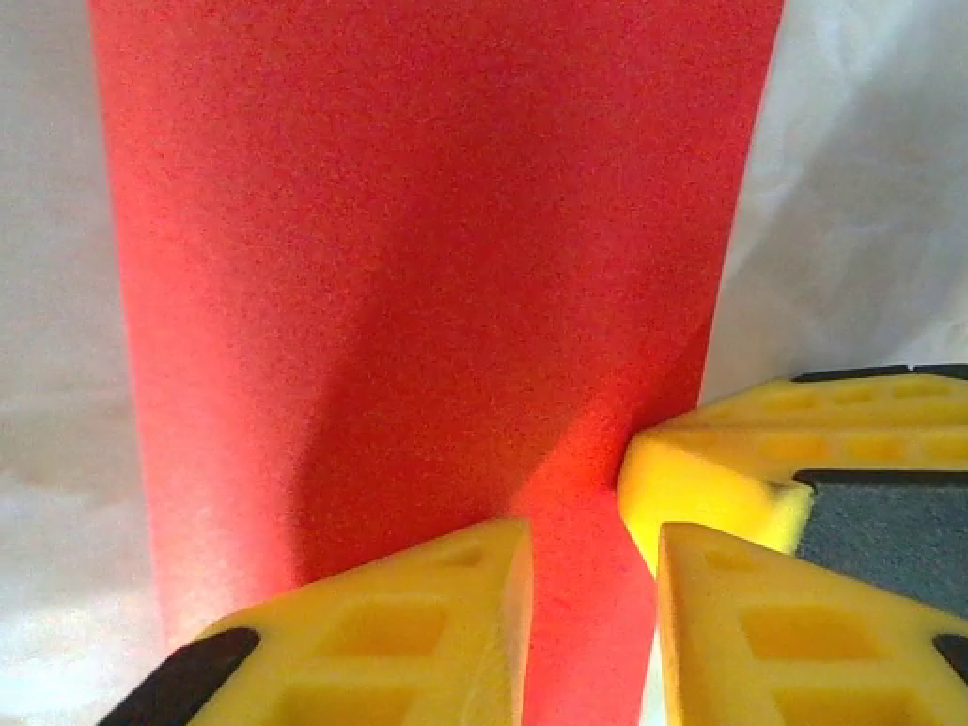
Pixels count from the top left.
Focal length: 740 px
How far is it from the fingertips to the paper @ (435, 168)?

2 inches

